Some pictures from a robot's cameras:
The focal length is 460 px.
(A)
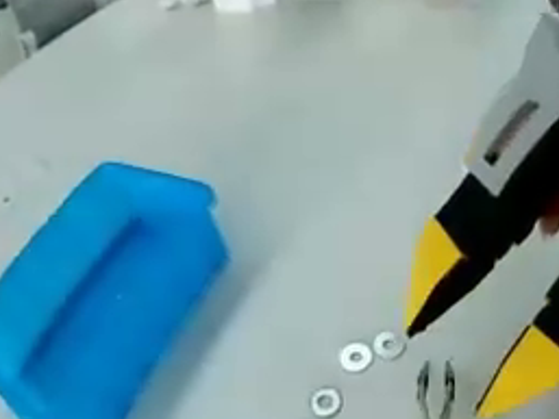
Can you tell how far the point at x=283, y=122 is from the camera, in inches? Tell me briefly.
Its depth is about 15.9 in.
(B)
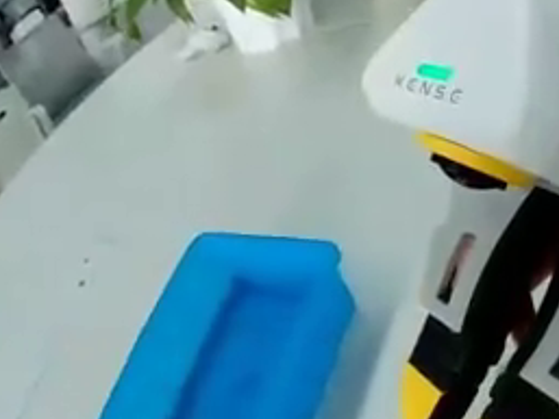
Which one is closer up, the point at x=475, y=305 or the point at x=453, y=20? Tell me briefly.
That's the point at x=453, y=20.
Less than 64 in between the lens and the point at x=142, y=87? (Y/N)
Y.
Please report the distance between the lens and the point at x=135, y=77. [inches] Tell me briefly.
Close to 36.2 in.
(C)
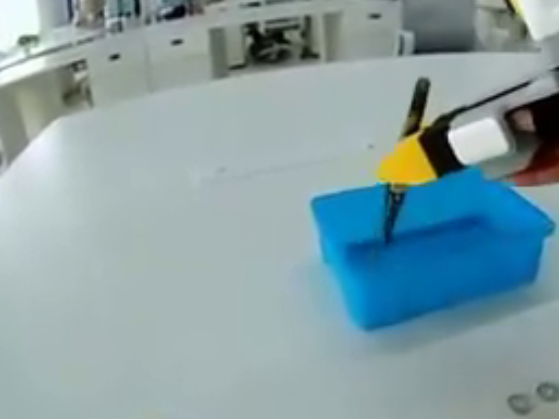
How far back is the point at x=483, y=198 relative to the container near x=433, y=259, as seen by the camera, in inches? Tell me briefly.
4.0 in farther.
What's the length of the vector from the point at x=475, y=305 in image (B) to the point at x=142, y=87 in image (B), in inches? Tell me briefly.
~32.3 in
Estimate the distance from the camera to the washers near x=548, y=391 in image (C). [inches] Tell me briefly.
Estimated at 9.3 in.
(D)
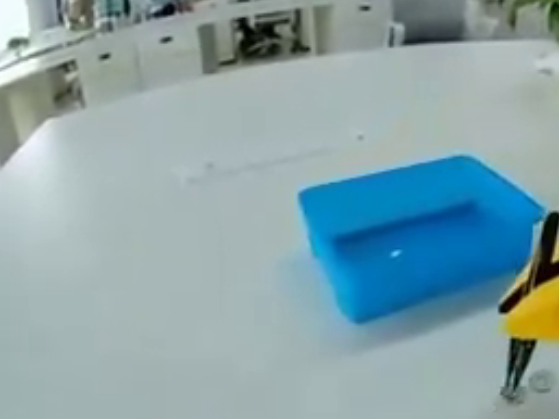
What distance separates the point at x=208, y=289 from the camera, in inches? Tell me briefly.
It's roughly 15.3 in from the lens.
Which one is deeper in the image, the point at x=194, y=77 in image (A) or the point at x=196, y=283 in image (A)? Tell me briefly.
The point at x=194, y=77 in image (A).
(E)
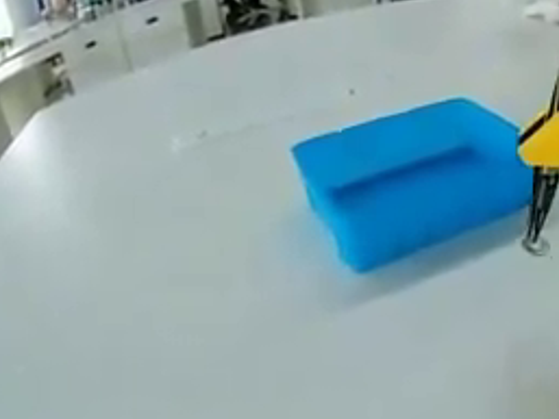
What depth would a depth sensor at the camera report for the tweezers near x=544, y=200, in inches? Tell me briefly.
About 7.9 in.
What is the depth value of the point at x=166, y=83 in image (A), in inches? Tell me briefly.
It's 21.1 in away.
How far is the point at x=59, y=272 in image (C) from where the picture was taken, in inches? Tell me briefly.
Around 18.2 in.
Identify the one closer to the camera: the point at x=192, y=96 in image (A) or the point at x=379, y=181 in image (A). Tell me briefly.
The point at x=379, y=181 in image (A) is closer.
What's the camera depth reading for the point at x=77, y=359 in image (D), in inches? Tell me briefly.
That's 13.5 in.
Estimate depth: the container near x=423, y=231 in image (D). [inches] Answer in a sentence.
The camera is 15.6 in from the container near x=423, y=231 in image (D).
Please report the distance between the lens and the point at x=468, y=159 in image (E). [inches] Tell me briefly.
Around 15.5 in.
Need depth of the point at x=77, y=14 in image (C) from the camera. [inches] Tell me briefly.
Close to 176.9 in.
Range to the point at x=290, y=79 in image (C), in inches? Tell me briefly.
Roughly 39.1 in.
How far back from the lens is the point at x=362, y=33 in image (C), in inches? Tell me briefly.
The depth is 98.7 in.
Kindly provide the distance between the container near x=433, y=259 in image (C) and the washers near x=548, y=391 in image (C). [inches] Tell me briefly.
approx 4.7 in
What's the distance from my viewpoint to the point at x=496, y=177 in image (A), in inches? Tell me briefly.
5.6 in or so.
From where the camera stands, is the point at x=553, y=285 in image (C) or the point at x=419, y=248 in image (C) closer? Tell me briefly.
The point at x=553, y=285 in image (C) is the nearer one.
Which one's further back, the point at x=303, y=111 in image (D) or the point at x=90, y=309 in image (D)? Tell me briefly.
It's the point at x=303, y=111 in image (D).
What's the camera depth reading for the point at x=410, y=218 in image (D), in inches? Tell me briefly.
About 16.2 in from the camera.
